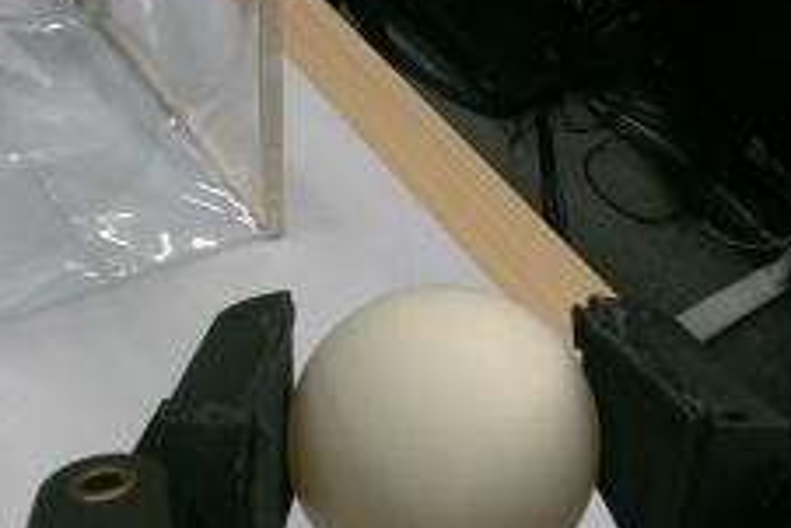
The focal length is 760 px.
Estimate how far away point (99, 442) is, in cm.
30.6
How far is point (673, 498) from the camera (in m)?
0.07
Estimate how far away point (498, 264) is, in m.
0.47
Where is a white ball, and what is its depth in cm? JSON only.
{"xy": [442, 407], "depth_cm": 8.2}
